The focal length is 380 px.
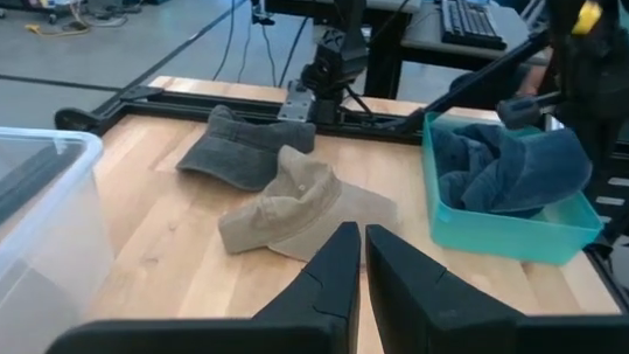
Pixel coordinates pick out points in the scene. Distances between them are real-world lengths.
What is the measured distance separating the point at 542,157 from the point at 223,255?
0.394 meters

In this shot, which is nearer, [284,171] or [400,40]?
[284,171]

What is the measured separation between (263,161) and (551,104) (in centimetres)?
36.8

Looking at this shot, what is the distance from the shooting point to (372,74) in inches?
42.64

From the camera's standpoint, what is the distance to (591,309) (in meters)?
0.410

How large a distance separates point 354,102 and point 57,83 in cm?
282.5

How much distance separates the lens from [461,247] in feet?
1.521

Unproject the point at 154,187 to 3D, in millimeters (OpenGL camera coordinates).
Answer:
(-223, -14, -531)

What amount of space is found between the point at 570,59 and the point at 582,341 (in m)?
0.416

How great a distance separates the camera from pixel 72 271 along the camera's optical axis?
342mm

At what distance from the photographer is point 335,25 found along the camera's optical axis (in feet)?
1.934

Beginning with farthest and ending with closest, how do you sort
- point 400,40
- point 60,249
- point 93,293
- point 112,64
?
point 112,64 > point 400,40 > point 93,293 > point 60,249

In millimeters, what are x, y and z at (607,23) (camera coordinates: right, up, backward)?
(271, 141, -337)

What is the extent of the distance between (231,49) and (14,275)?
3.461 meters

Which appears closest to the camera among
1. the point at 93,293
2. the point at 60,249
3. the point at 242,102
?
the point at 60,249

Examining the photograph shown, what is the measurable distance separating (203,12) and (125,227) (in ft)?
15.092

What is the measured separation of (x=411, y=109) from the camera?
2.561ft

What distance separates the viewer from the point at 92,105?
2533 mm

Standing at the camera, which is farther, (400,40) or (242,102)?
(400,40)

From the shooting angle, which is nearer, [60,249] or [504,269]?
[60,249]

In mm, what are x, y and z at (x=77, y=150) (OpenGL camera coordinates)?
(-228, 26, -365)

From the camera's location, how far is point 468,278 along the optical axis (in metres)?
0.433

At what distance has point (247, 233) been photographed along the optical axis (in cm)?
42.8
